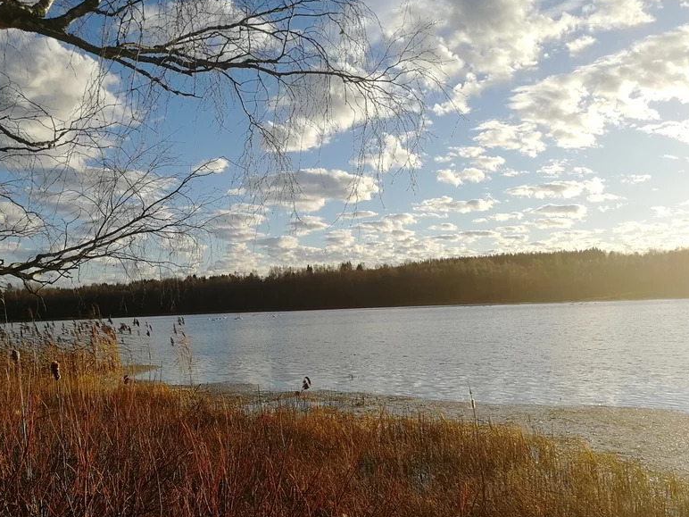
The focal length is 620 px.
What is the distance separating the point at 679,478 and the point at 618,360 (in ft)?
44.3

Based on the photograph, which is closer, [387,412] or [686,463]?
[686,463]

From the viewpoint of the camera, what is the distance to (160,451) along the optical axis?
424 centimetres

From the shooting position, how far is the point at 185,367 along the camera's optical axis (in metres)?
20.3

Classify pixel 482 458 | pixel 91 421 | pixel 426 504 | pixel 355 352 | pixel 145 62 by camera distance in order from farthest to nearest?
pixel 355 352 > pixel 482 458 > pixel 426 504 > pixel 91 421 > pixel 145 62

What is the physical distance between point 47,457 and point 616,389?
48.1 feet

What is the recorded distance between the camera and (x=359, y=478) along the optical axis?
7045mm

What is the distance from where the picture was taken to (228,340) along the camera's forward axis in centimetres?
3549

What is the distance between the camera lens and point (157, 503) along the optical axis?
3425 mm

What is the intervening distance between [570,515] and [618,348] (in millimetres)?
19674

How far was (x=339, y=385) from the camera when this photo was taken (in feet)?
54.7

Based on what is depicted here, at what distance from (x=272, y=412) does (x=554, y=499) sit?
6.09 metres

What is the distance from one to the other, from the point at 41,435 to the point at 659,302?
7395 cm

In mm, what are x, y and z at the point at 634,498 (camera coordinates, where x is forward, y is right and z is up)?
(6057, 2800, -2328)

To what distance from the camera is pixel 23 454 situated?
8.15 ft

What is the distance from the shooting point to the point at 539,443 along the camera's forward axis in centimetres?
826

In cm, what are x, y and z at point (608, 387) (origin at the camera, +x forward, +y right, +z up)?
(1553, 654, -320)

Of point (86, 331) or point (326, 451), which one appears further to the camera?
point (86, 331)

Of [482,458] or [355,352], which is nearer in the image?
[482,458]

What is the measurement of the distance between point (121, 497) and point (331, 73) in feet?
7.27

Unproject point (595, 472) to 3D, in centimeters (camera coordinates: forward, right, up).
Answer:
(669, 269, -230)

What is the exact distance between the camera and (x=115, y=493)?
8.49 feet

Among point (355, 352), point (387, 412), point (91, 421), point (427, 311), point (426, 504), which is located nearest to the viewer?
point (91, 421)
